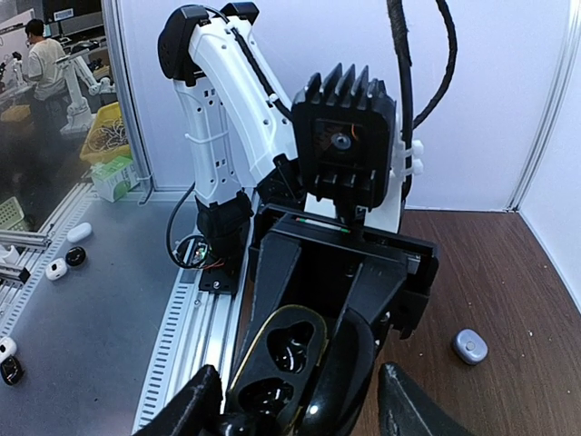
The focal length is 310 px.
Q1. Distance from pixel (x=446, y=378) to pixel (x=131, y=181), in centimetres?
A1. Approx. 82.0 centimetres.

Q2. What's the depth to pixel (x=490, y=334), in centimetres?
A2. Approx. 43.4 centimetres.

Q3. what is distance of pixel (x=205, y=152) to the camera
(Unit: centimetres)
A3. Approx. 40.6 centimetres.

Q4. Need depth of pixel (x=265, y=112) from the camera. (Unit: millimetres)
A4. Approx. 278 millimetres.

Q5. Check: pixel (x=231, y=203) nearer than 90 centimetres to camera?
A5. Yes.

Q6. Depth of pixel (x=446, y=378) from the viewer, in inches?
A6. Approx. 15.1 inches.

